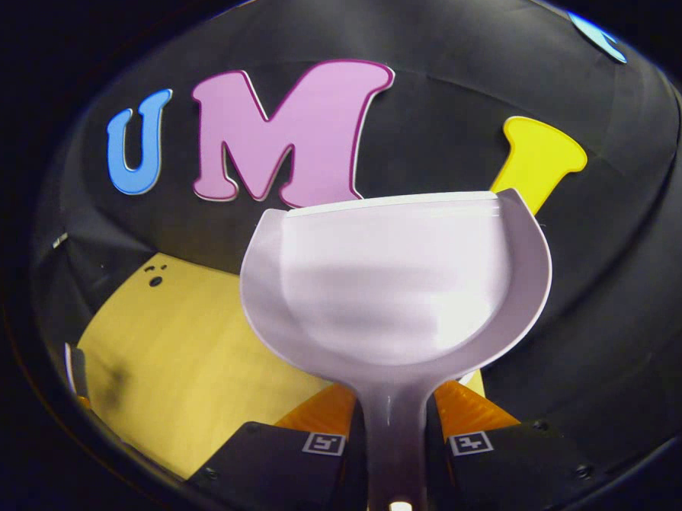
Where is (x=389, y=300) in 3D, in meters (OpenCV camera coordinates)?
(0.033, 0.035, 0.163)

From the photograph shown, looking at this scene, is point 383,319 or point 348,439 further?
point 383,319

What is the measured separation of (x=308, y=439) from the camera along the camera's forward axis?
0.064 m

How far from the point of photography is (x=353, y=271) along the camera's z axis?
0.587 feet

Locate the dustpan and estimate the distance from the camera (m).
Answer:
(394,284), 0.166 m

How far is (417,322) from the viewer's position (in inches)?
5.94

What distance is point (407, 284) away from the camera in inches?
6.44

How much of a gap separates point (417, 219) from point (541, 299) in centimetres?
10.9

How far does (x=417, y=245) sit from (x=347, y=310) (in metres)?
0.073

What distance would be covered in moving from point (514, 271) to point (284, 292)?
174mm

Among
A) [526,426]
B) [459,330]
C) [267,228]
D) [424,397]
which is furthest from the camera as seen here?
[267,228]

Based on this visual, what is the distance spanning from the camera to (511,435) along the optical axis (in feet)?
0.150

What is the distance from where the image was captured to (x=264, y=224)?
0.196 m

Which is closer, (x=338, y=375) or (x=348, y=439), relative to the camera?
(x=348, y=439)

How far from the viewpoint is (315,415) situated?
3.50 inches

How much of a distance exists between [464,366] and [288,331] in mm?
116

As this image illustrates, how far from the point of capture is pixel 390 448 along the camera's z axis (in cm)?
7.1

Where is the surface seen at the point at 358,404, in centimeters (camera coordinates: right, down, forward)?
(0.4, 8.1, 9.7)
